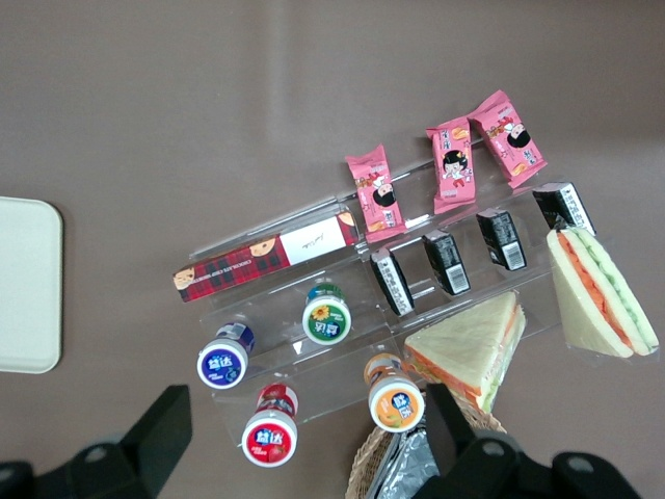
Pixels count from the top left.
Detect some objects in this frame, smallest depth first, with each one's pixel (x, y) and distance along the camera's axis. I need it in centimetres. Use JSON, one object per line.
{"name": "sandwich", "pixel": [601, 314], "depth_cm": 40.0}
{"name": "sandwich", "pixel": [470, 351], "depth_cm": 40.9}
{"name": "silver foil package", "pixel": [386, 267], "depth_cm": 47.0}
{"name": "silver foil package", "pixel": [500, 235], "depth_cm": 47.0}
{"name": "silver foil package", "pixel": [444, 257], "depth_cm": 47.1}
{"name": "silver foil package", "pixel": [560, 205], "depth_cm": 47.2}
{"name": "red plaid cookie box", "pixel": [240, 265], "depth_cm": 49.6}
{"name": "pink snack packet", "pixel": [497, 120], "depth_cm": 53.0}
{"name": "pink snack packet", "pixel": [451, 140], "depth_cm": 53.0}
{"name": "pink snack packet", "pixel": [372, 177], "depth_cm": 53.3}
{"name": "white plastic tray", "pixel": [30, 230], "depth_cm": 58.7}
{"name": "silver foil package", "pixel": [408, 464], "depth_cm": 59.4}
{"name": "wicker basket", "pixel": [367, 461], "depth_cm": 60.5}

